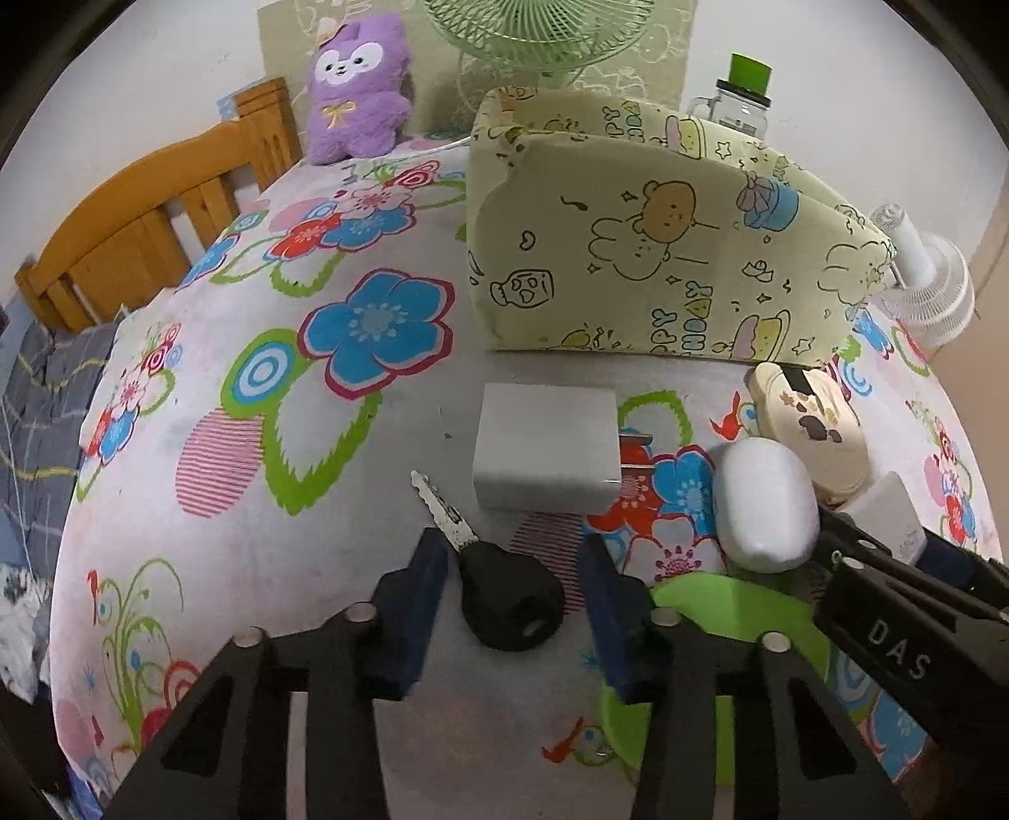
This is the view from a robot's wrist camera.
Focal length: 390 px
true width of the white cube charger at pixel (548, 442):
4.4 cm
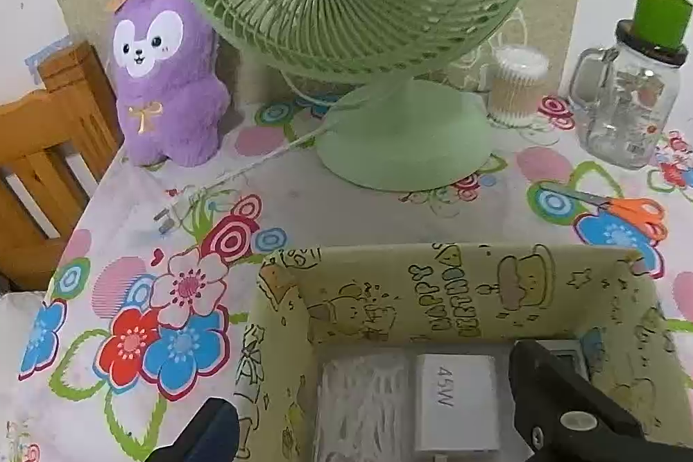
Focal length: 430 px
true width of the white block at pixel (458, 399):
4.5 cm
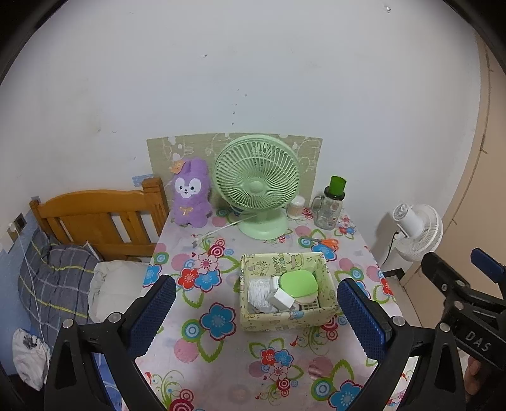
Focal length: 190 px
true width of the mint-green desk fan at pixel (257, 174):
21.3 cm
